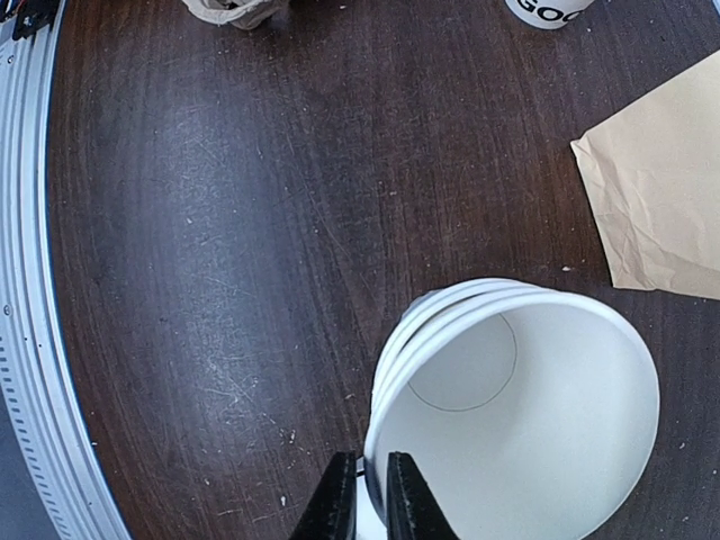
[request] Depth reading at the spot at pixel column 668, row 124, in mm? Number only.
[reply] 135
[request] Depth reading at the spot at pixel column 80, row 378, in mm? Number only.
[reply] 260
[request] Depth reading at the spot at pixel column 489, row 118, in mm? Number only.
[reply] 241
